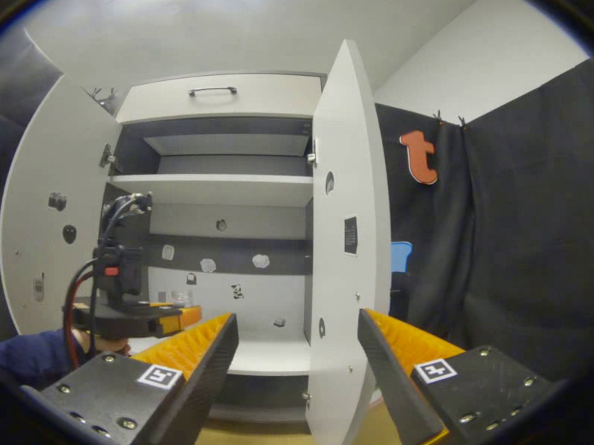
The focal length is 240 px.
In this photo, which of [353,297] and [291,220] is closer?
[353,297]

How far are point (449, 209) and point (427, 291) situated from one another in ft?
1.263

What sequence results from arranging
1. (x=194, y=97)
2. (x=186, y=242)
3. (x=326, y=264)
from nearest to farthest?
(x=326, y=264) < (x=194, y=97) < (x=186, y=242)

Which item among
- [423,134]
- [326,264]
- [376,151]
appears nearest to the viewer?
[376,151]

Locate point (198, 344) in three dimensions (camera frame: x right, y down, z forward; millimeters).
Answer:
(-50, 72, 101)

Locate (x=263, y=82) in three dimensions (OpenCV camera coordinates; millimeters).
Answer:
(-78, -372, 467)

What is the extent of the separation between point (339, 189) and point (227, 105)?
13.97 inches

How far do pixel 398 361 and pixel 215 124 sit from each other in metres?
0.561

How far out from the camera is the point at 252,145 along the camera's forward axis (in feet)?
2.077

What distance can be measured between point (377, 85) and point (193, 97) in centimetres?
192.0

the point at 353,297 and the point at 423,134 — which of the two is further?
the point at 423,134

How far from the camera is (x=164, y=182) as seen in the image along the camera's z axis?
1.481 feet

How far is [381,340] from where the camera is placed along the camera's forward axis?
103 mm

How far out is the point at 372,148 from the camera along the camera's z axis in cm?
19.6

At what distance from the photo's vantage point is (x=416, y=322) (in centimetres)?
79.9

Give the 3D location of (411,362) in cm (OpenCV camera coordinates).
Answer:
(5.1, 7.2, 8.1)

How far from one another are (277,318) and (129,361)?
28.14 inches

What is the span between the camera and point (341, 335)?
0.826 ft

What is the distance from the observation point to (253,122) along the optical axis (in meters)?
0.481

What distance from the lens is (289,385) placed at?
1.572 feet

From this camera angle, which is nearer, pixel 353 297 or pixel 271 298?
pixel 353 297

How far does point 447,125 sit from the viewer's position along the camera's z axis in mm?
889

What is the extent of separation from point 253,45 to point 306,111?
4.700ft
